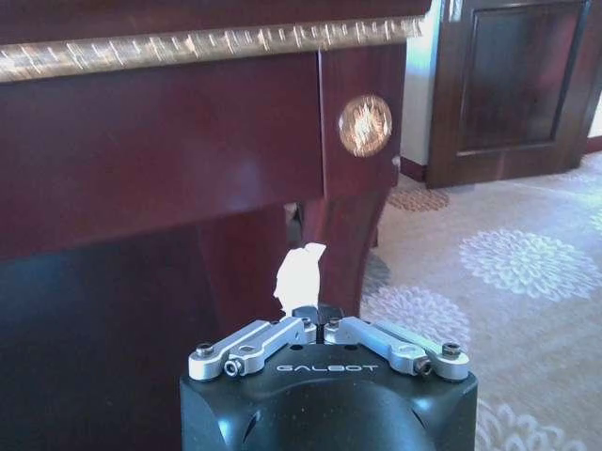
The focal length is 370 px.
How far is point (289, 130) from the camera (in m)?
0.262
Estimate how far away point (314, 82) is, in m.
0.252
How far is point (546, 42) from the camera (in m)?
1.623
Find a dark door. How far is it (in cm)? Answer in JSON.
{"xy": [514, 85], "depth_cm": 169.8}
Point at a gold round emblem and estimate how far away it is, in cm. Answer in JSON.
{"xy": [366, 125], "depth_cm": 27.6}
